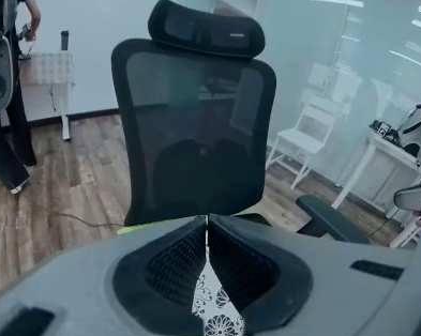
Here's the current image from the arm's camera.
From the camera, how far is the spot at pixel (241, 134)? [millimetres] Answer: 492 mm
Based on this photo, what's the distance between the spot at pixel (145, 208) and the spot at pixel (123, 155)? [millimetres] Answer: 1133 mm
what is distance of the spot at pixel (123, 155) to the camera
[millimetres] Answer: 1359 mm
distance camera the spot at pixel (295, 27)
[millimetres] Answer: 1287 mm
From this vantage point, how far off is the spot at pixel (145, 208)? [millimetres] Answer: 429 mm
